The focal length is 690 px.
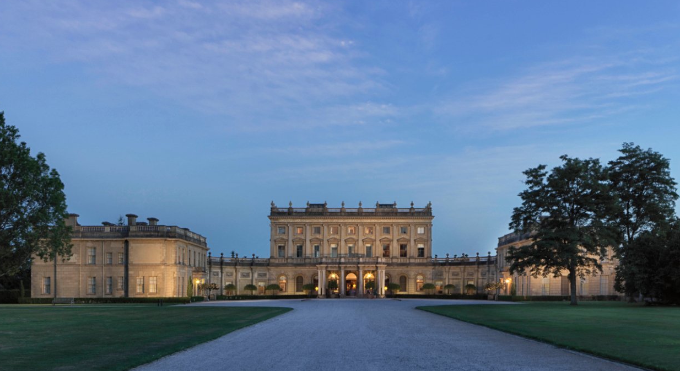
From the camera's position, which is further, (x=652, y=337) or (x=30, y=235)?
(x=30, y=235)

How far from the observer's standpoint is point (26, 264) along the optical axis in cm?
5773

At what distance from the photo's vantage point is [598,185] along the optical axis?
5009cm

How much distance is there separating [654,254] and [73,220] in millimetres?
59166

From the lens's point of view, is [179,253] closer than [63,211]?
No

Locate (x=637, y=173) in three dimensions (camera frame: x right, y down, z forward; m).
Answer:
(25.38, -0.99, 57.77)

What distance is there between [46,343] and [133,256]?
190ft

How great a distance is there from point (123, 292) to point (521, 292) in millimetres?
44016

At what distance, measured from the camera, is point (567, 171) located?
166ft

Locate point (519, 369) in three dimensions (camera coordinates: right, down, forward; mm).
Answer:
(3572, 3623, 13708)

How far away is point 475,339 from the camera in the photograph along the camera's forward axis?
2061cm

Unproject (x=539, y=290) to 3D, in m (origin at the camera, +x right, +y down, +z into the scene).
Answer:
(22.10, 11.55, 76.16)

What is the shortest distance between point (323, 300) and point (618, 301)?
31658mm

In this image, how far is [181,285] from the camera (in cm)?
7803

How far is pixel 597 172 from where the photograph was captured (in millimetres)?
52113

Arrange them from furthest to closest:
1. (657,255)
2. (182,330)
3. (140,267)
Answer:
(140,267) → (657,255) → (182,330)

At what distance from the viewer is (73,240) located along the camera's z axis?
7618cm

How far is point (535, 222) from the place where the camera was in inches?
2089

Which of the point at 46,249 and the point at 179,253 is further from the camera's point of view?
the point at 179,253

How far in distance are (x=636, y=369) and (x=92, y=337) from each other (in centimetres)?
1568

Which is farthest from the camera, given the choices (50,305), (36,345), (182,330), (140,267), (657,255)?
(140,267)

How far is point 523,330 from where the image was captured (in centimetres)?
2332

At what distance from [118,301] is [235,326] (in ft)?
155
